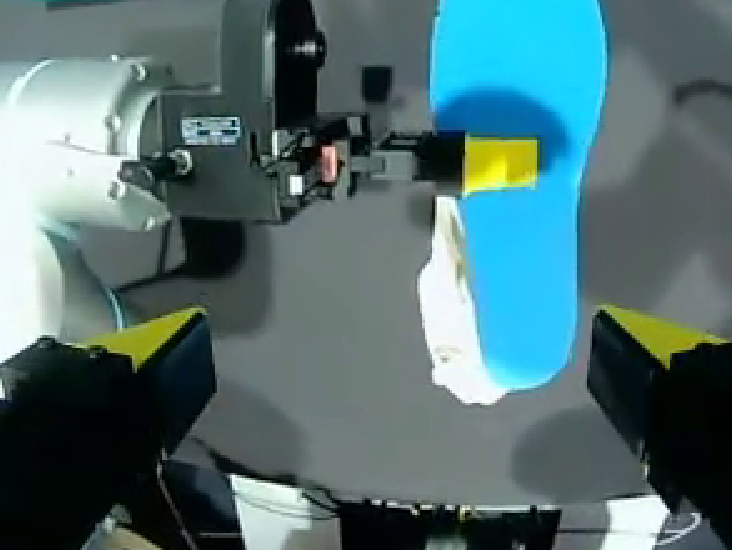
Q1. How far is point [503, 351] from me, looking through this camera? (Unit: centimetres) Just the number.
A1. 29.2

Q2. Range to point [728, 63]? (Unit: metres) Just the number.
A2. 0.414

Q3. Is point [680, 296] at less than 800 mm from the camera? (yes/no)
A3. Yes

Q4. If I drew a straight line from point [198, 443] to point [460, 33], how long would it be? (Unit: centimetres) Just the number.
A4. 63.6

